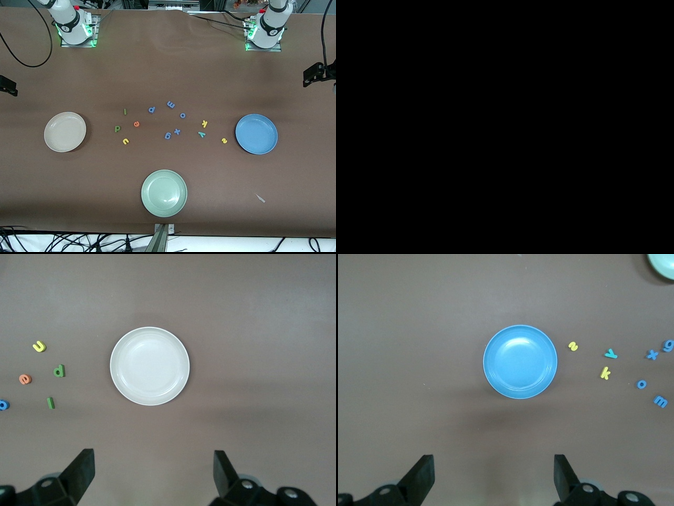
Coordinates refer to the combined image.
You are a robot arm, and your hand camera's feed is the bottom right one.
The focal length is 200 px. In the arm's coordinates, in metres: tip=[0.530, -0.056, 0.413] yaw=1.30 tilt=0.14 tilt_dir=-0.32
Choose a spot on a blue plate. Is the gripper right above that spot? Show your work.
Blue plate: at (520, 361)
Spot straight below the gripper: (504, 372)
Gap right in the image ≈ 0.043 m
Gap up in the image ≈ 0.028 m
Image right, in the arm's axes = (cos(yaw), sin(yaw)) = (cos(1.30), sin(1.30)) = (0.267, 0.964)
Image up, in the arm's axes = (-sin(yaw), cos(yaw)) = (-0.964, 0.267)
Move = gap right · image right + gap up · image up = 0.043 · (0.267, 0.964) + 0.028 · (-0.964, 0.267) = (-0.016, 0.049) m
Target = tip + move = (0.530, -0.056) + (-0.016, 0.049) = (0.514, -0.007) m
Length of the move = √((-0.016)² + 0.049²) = 0.052 m
Lined up (within 0.02 m)? 0.052 ≥ 0.02, so no
